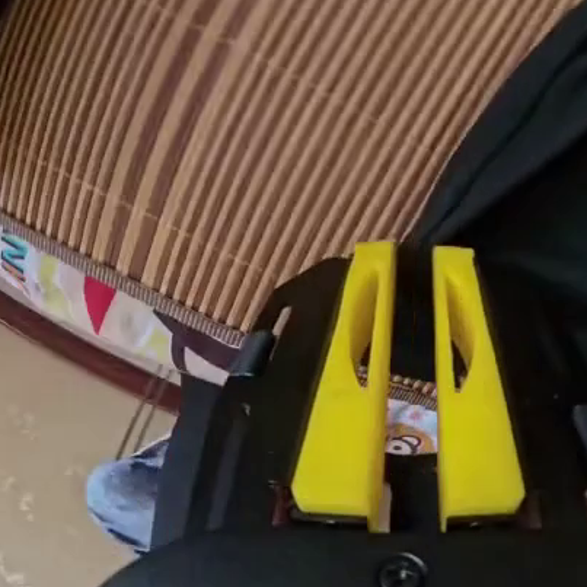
Relative to the camera, the surface at (192, 85) sits at a depth of 26 cm.
A straight line from the surface at (76, 115) to the surface at (192, 85) would be 10 cm long.
The surface at (281, 34) lies at roughly 24 cm from the camera.
The surface at (428, 156) and the surface at (338, 149) are 6 cm apart.
The surface at (338, 149) has a depth from the camera of 27 cm.
